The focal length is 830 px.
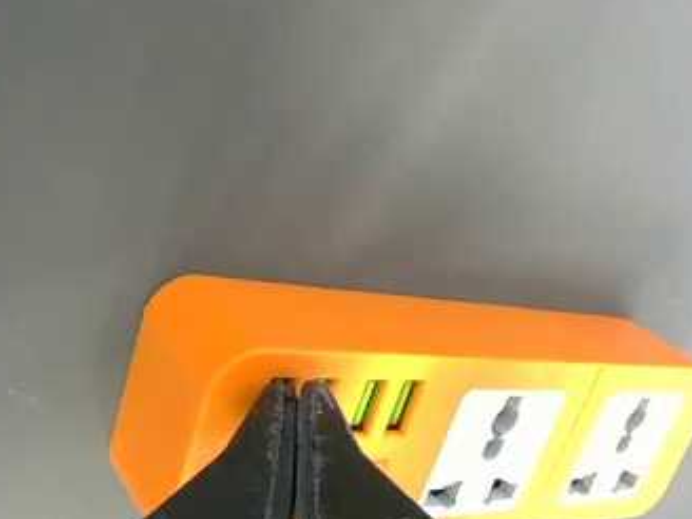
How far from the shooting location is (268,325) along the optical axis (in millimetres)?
152

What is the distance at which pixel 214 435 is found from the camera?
143mm

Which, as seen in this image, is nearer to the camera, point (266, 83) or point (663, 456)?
point (266, 83)

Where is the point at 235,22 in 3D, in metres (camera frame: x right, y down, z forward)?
(-0.020, -0.042, 0.147)

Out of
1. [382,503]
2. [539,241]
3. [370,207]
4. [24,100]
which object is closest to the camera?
[382,503]

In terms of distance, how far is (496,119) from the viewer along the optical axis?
0.189 meters

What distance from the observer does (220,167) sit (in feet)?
0.515

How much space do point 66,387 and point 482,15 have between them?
11.4cm

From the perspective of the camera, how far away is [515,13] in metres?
0.180

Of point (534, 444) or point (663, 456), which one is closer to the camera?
point (534, 444)

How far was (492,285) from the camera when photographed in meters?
0.212

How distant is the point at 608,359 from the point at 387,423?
2.66 inches

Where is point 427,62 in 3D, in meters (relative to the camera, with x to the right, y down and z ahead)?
(0.016, -0.040, 0.173)

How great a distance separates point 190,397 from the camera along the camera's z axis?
0.142 meters

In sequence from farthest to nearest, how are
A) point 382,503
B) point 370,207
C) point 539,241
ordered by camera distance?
point 539,241 → point 370,207 → point 382,503

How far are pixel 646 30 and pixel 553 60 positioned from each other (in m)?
0.029

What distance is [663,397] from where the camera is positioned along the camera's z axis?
0.713 feet

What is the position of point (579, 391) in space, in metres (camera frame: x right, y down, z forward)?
(0.055, 0.031, 0.197)

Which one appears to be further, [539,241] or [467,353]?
[539,241]

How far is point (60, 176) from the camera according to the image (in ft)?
0.463

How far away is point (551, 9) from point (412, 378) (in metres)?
0.086

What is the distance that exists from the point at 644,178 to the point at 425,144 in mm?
76

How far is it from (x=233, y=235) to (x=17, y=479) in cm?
6.6
